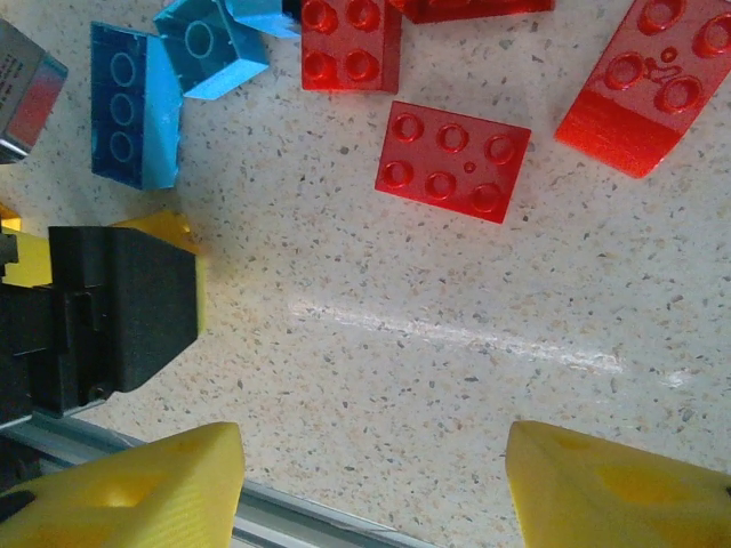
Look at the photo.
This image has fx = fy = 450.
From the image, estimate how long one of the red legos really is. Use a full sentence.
Physically, the red legos is about 4.8 cm in length.
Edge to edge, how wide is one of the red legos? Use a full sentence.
The span of one of the red legos from edge to edge is 3.1 cm.
